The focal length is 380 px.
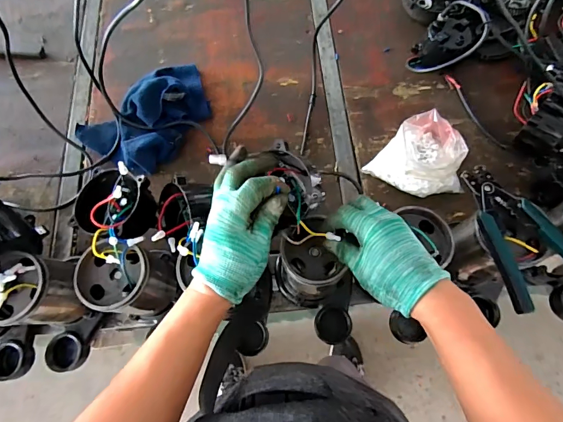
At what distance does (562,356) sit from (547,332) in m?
0.082

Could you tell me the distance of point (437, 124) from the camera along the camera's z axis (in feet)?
2.139

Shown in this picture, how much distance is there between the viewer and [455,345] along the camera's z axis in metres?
0.357

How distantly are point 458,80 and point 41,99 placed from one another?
0.863m

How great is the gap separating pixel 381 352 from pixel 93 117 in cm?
114.8

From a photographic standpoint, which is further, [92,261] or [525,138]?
[525,138]

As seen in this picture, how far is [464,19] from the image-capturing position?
710 millimetres

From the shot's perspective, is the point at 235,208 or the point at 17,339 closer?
the point at 235,208

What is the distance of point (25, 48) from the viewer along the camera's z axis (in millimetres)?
772

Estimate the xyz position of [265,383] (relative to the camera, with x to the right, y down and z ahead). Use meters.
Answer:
(-0.018, 0.193, 0.455)

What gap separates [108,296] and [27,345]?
24.0 cm

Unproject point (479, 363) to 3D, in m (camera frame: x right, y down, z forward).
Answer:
(0.169, 0.127, 0.343)

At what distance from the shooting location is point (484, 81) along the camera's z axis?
0.748 m

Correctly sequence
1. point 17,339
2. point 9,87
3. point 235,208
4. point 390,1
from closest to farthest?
point 235,208, point 17,339, point 9,87, point 390,1

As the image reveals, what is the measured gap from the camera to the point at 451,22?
719 mm

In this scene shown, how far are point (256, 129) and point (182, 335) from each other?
46.3cm

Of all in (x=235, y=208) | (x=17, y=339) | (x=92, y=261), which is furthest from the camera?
(x=17, y=339)

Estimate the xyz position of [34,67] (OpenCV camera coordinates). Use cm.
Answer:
(-52.9, -31.0, 77.2)

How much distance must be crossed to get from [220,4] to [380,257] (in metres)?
0.678

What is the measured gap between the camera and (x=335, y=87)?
75.8cm

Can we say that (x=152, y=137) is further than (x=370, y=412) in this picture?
Yes

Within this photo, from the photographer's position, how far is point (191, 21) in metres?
0.789

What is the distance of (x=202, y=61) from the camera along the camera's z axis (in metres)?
0.786
